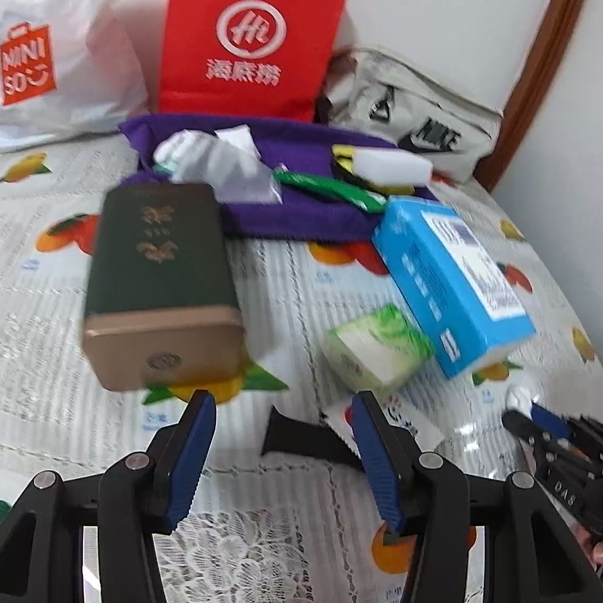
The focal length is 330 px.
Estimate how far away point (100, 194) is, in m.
0.27
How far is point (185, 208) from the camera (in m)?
0.18
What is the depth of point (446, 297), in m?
0.22
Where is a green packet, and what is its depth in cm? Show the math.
Pixel: (375, 352)
Edges: (347, 322), (406, 381)
Span in the image = √((406 − 347)² + (381 − 322)²) = 83 px
Actual span ≈ 5.4 cm
Depth = focal length × actual span / span in the image = 330 × 5.4 / 83 = 21.5 cm
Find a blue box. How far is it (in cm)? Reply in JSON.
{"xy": [458, 294], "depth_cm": 21.0}
